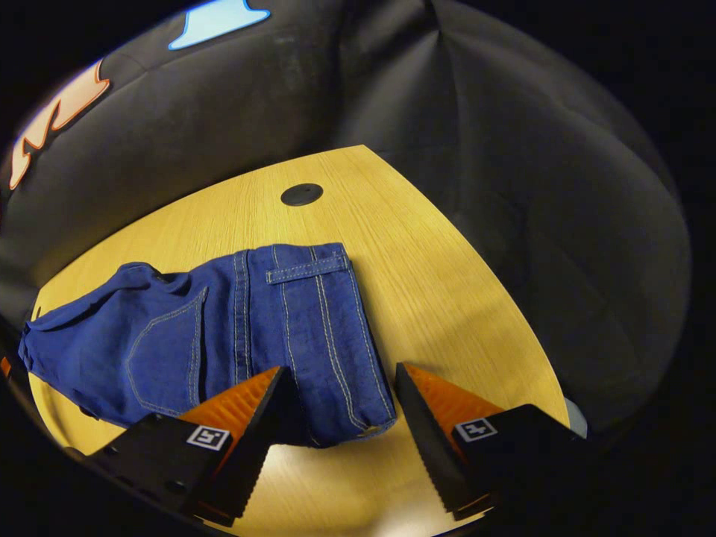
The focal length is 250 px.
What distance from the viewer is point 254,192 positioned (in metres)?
0.333

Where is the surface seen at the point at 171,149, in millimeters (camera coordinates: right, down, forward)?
(-315, -242, 270)

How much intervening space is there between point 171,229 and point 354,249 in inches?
11.99

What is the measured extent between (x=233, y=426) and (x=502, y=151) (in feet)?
2.149

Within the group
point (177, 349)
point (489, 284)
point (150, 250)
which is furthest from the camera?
point (150, 250)

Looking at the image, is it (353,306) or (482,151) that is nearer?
(353,306)

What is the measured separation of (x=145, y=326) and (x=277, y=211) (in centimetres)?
22.2

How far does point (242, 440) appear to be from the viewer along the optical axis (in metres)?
0.055

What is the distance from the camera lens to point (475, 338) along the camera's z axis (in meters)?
0.163

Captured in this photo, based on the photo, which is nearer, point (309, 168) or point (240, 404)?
point (240, 404)

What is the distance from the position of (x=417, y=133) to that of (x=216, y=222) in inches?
18.03

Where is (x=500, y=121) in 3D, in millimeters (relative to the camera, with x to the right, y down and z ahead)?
(333, -378, 370)

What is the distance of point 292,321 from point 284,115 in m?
0.394

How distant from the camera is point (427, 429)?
7.2 cm

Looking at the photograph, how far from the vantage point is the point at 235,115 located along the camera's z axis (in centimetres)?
28.5

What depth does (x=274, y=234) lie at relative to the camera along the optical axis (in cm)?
25.9

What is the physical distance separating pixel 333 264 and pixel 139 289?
0.692 ft

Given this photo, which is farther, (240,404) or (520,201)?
(520,201)

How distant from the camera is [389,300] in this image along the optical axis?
19.1 centimetres

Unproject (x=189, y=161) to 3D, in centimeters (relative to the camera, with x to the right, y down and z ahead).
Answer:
(-29.5, -22.3, 30.8)

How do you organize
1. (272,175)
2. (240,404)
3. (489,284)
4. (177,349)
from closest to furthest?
(240,404)
(177,349)
(489,284)
(272,175)

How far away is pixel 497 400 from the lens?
4.99 inches

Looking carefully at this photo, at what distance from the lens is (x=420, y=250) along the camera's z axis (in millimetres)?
228
